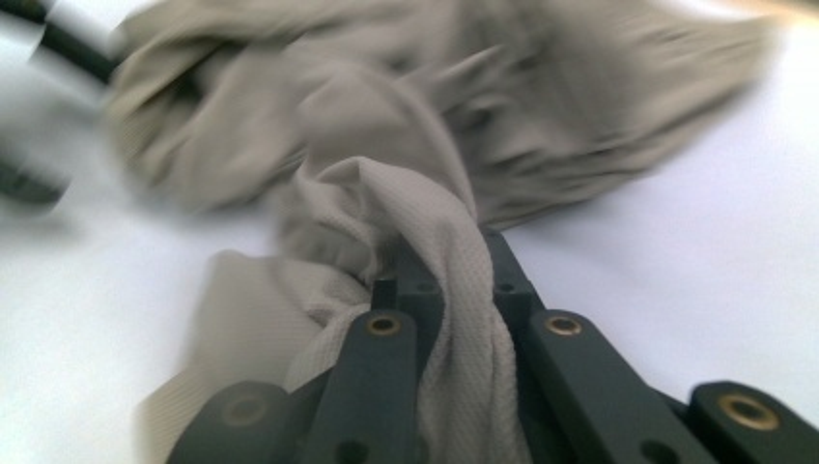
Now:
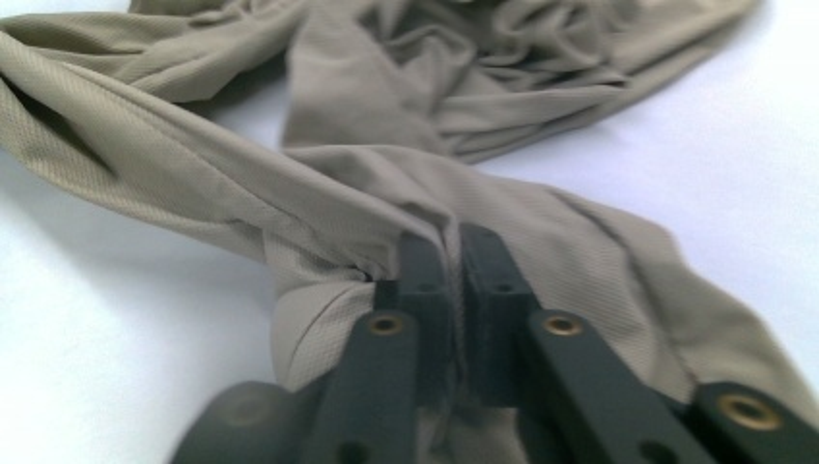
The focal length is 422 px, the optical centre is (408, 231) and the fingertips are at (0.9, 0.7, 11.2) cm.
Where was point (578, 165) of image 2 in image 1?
[591, 236]
